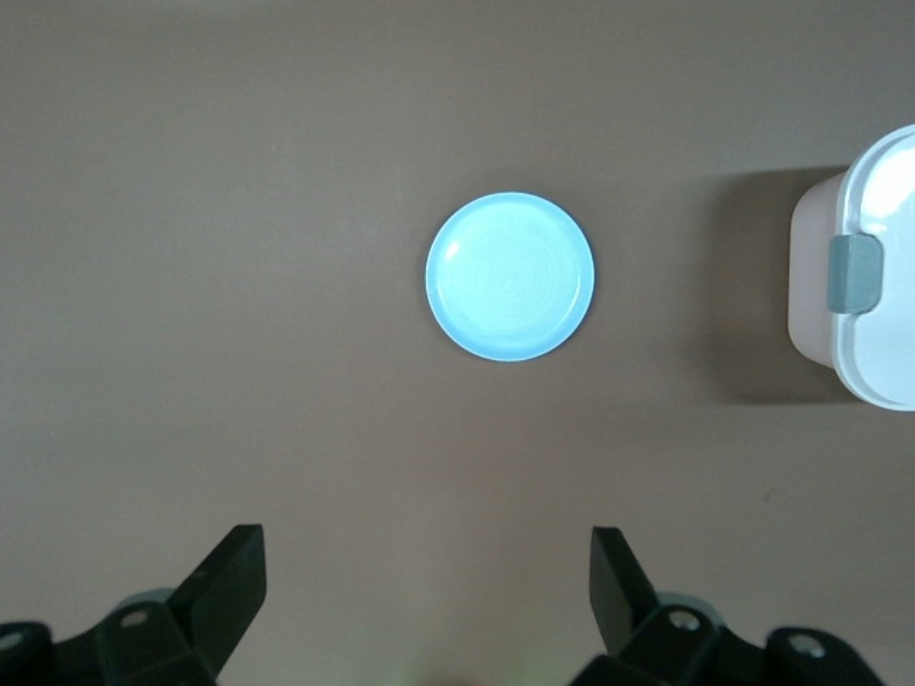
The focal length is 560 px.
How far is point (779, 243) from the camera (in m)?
0.607
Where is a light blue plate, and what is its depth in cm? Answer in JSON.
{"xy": [509, 267], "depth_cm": 62.8}
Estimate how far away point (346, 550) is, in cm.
69.3
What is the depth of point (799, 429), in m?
0.632
